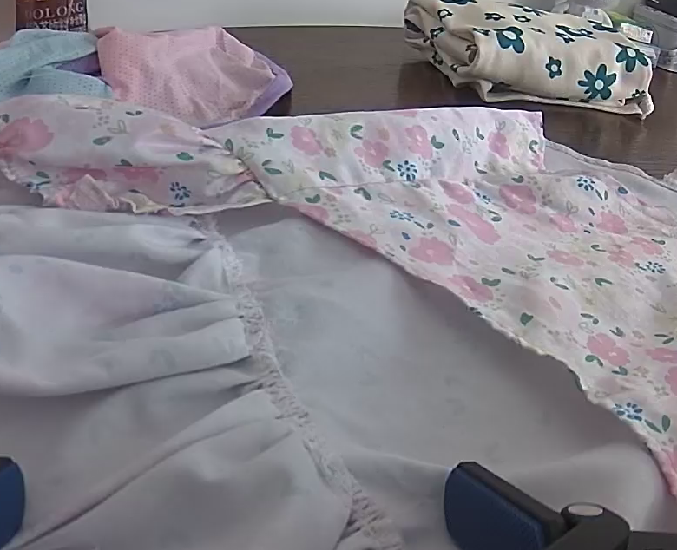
the spot at <388, 180> z distance from camera: 11 inches.
the spot at <148, 92> distance from lens: 14 inches.
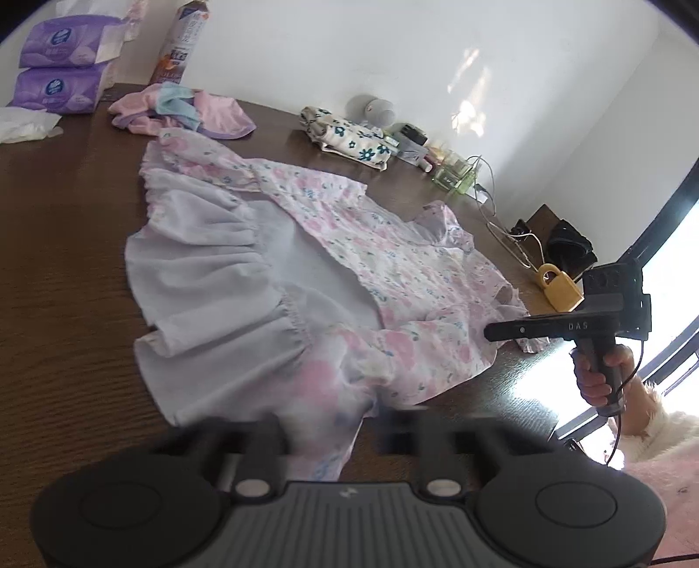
the spot at <509, 300> z distance from camera: 17 inches.
the spot at <602, 208> distance from lens: 50 inches.
